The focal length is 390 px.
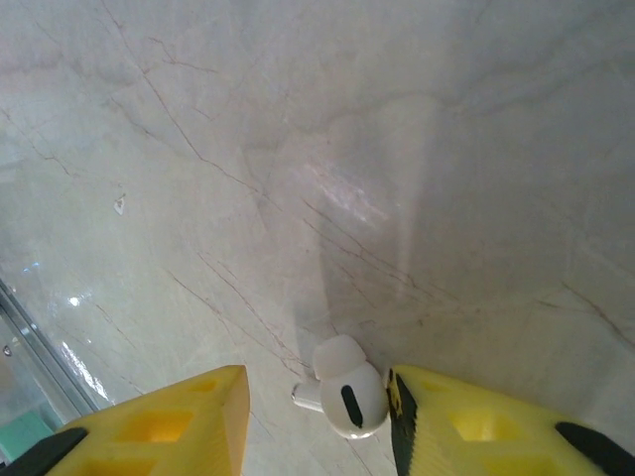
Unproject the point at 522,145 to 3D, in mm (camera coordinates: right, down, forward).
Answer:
(33, -15, 61)

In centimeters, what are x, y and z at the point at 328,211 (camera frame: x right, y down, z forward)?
(0.4, -0.6, 8.8)

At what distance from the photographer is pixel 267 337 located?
0.381ft

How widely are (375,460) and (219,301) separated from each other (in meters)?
0.065

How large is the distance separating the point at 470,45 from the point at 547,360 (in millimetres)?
56

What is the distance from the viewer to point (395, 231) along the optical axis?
7.9cm

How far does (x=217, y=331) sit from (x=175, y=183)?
51 mm

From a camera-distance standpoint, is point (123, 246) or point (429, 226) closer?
point (429, 226)

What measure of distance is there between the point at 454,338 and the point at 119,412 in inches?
2.56

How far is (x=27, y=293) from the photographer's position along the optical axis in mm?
254

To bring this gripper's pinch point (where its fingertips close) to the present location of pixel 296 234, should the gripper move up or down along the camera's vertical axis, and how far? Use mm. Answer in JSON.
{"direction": "up", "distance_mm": 36}

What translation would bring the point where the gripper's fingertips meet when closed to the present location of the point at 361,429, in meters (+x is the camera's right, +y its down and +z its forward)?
(0.009, 0.007, -0.007)

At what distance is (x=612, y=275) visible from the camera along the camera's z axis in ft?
0.195

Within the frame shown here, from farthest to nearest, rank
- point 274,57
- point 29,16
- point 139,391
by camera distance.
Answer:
point 139,391 → point 29,16 → point 274,57

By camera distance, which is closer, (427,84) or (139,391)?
(427,84)

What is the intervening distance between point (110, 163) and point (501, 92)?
0.417ft

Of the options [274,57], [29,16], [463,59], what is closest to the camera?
[463,59]

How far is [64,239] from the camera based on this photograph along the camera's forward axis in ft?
0.610

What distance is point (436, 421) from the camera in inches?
2.54

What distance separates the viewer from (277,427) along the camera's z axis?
12.9 centimetres

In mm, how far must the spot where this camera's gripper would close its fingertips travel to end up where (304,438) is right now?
40

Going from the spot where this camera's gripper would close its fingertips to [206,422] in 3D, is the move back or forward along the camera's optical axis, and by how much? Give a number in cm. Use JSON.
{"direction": "back", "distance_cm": 2.8}

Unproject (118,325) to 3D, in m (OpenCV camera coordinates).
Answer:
(-0.091, 0.040, 0.181)

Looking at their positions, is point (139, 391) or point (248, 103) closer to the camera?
point (248, 103)

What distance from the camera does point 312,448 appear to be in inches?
4.76

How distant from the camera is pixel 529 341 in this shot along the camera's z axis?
2.77 inches

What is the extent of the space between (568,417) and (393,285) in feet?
0.124
